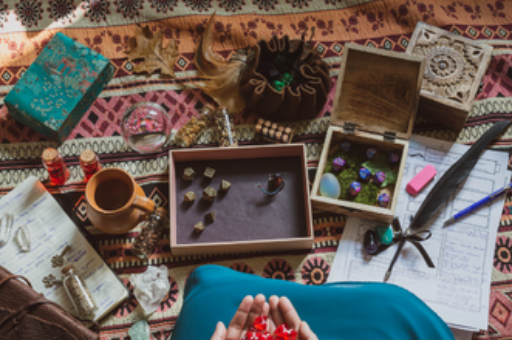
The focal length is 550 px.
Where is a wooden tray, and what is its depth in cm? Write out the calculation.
Pixel: (240, 200)
Edges: (170, 204), (308, 197)
Apparent size = sqrt((308 - 170)**2 + (204 - 197)**2) = 138 px
Real size ~ 20.7 cm
Depth = focal length * real size / apparent size = 550 * 20.7 / 138 = 82.5 cm
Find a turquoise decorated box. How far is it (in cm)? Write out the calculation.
Pixel: (59, 87)
Edges: (23, 124), (95, 51)
Apparent size = sqrt((95 - 23)**2 + (124 - 51)**2) = 103 px
Real size ~ 15.4 cm
Depth = focal length * real size / apparent size = 550 * 15.4 / 103 = 82.2 cm
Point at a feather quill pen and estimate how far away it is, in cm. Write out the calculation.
Pixel: (444, 193)
Edges: (382, 280), (503, 119)
Apparent size = sqrt((503 - 382)**2 + (280 - 119)**2) = 201 px
Real size ~ 30.3 cm
Depth = focal length * real size / apparent size = 550 * 30.3 / 201 = 82.9 cm
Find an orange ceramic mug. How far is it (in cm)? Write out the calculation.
Pixel: (116, 201)
Edges: (93, 176), (136, 224)
Apparent size = sqrt((136 - 93)**2 + (224 - 176)**2) = 64 px
Real size ~ 9.1 cm
Depth = focal length * real size / apparent size = 550 * 9.1 / 64 = 78.2 cm
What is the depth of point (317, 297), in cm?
70.9
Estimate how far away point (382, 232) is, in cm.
83.1
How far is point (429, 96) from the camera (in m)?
0.848
